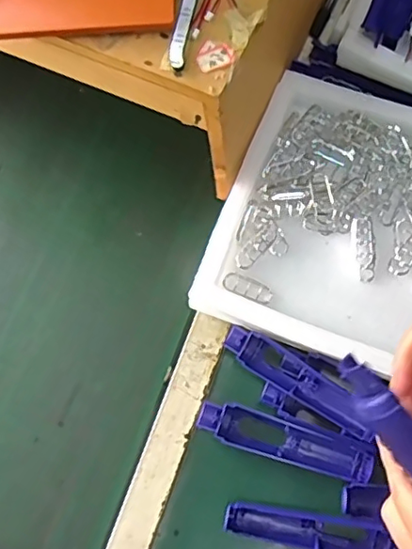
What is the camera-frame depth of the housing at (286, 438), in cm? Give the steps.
Opposite edges: (199, 415), (374, 468)
Real size across the line of sight ≈ 18.2 cm
Size in pixels = √((374 − 199)² + (468 − 415)²) = 183 px
Focal length ≈ 580 px
Distance from the camera = focal length × real size ÷ size in pixels = 580 × 18.2 ÷ 183 = 57.7 cm
